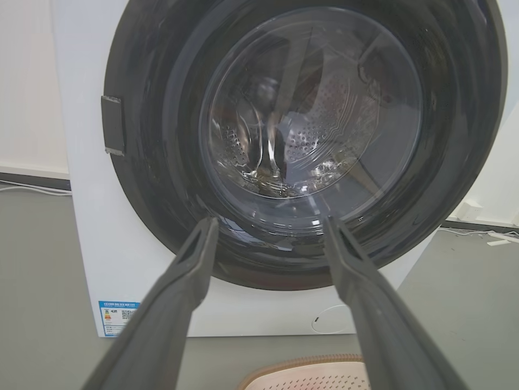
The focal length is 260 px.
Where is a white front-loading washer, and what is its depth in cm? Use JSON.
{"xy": [268, 114], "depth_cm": 35.0}
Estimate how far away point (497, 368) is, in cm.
62.4
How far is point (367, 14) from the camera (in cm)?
27.3
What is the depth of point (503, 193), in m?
0.99
